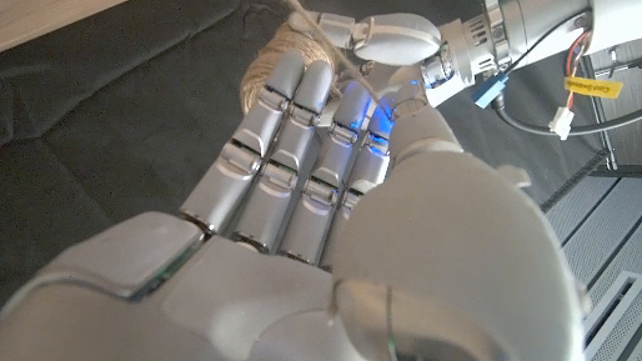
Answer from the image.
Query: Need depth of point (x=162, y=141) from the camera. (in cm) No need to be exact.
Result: It's about 47cm away.
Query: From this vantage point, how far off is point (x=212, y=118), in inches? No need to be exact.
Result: Depth: 19in.
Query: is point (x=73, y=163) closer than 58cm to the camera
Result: Yes
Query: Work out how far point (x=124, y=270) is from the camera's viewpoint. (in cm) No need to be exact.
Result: 6cm or so.
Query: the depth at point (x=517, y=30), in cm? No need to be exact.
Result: That's 22cm.
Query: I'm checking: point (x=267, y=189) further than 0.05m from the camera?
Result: Yes
